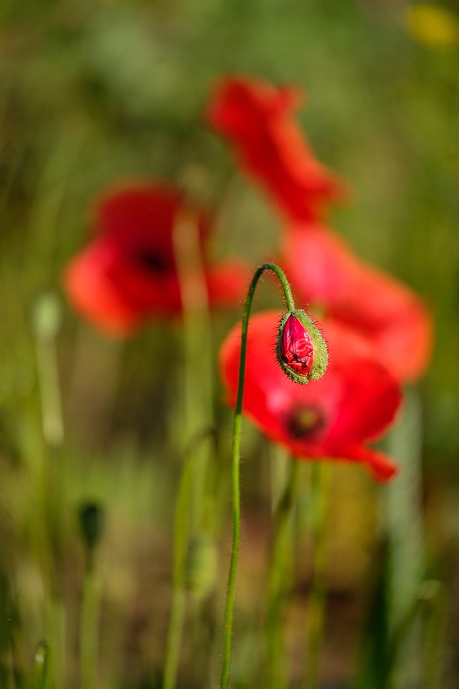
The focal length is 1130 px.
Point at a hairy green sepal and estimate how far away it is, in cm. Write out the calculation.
Pixel: (317, 346)
Opposite edges: (296, 309), (311, 379)
Apparent size = sqrt((311 - 296)**2 + (379 - 309)**2) = 72 px
Actual size ~ 1.9 cm
Depth = focal length * actual size / apparent size = 1130 * 1.9 / 72 = 29.8 cm
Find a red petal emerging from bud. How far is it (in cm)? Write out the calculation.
Pixel: (297, 346)
Opposite edges: (291, 315), (302, 374)
Apparent size = sqrt((302 - 291)**2 + (374 - 315)**2) = 60 px
Actual size ~ 1.5 cm
Depth = focal length * actual size / apparent size = 1130 * 1.5 / 60 = 28.2 cm
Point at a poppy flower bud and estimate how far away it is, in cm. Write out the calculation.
Pixel: (301, 348)
Opposite edges: (291, 311), (309, 381)
Apparent size = sqrt((309 - 291)**2 + (381 - 311)**2) = 72 px
Actual size ~ 1.8 cm
Depth = focal length * actual size / apparent size = 1130 * 1.8 / 72 = 28.2 cm
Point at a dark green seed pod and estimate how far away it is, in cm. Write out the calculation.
Pixel: (91, 524)
Opposite edges: (90, 502), (91, 550)
Apparent size = sqrt((91 - 90)**2 + (550 - 502)**2) = 48 px
Actual size ~ 1.5 cm
Depth = focal length * actual size / apparent size = 1130 * 1.5 / 48 = 35.3 cm
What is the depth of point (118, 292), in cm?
50.3
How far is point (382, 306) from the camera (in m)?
0.471
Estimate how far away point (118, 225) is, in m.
0.524
